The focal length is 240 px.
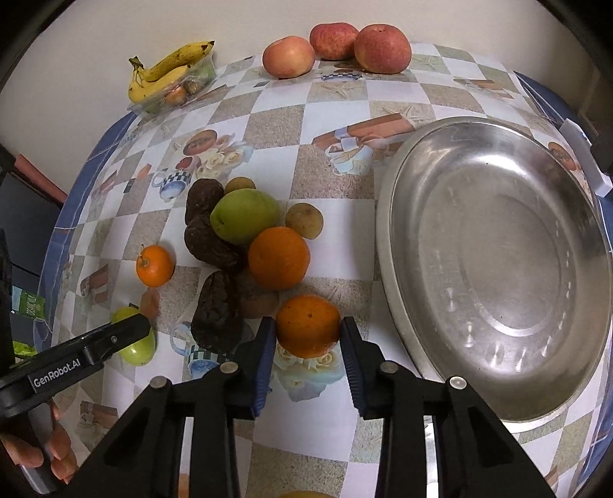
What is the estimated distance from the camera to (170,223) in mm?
208

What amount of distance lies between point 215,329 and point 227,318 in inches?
0.41

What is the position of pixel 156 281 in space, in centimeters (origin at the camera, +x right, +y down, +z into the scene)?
(-12.4, 1.5, 16.7)

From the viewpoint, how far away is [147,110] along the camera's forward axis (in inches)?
12.61

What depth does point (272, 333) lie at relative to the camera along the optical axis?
0.109m

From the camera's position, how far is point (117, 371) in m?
0.169

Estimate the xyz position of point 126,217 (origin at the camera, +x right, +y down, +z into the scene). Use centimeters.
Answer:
(-23.3, -6.0, 23.8)

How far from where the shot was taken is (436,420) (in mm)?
61

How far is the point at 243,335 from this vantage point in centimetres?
15.3

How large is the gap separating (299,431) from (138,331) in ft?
0.445

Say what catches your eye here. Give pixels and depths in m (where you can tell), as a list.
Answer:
- big steel dish [498, 268]: 0.126 m
- white remote [584, 157]
- green fruit [245, 217]: 0.141 m
- orange [308, 326]: 0.115 m

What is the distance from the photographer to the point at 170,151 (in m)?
0.255

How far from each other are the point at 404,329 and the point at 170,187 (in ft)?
0.871

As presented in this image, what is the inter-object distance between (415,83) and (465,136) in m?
0.125

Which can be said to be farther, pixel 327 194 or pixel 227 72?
pixel 227 72

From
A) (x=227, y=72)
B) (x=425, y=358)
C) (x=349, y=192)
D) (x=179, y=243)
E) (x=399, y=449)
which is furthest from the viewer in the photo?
(x=227, y=72)

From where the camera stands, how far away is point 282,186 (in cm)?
18.8
